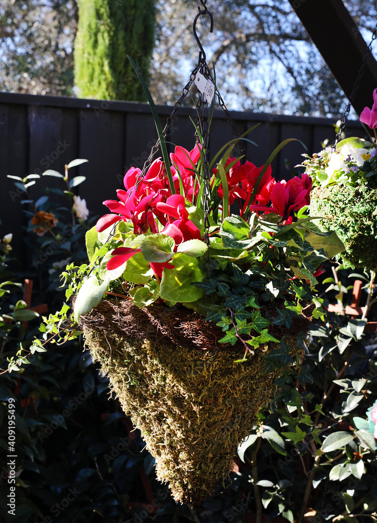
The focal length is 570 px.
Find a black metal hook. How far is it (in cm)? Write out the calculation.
Position in the image: (194, 30)
Endpoints: (200, 61), (204, 0)
Apparent span = √((204 − 200)² + (61 − 0)²) = 61 px
Actual span ≈ 9.2 cm
Depth = focal length × actual span / apparent span = 570 × 9.2 / 61 = 86.0 cm
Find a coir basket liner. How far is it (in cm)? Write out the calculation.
Position in the image: (181, 387)
Endpoints: (109, 299), (232, 463)
Apparent span = √((232 − 109)² + (463 − 299)²) = 205 px
Actual span ≈ 30.9 cm
Depth = focal length × actual span / apparent span = 570 × 30.9 / 205 = 85.9 cm
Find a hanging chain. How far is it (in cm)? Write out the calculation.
Position in the image: (205, 149)
Endpoints: (202, 61), (208, 276)
Apparent span = √((208 − 202)² + (276 − 61)²) = 215 px
Actual span ≈ 31.6 cm
Depth = focal length × actual span / apparent span = 570 × 31.6 / 215 = 83.8 cm
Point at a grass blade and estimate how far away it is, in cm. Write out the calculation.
Position in the image: (157, 126)
Endpoints: (127, 55), (175, 193)
Apparent span = √((175 − 127)² + (193 − 55)²) = 146 px
Actual span ≈ 22.7 cm
Depth = focal length × actual span / apparent span = 570 × 22.7 / 146 = 88.6 cm
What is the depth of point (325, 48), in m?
1.304
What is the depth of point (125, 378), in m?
0.892
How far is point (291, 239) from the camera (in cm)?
80.4
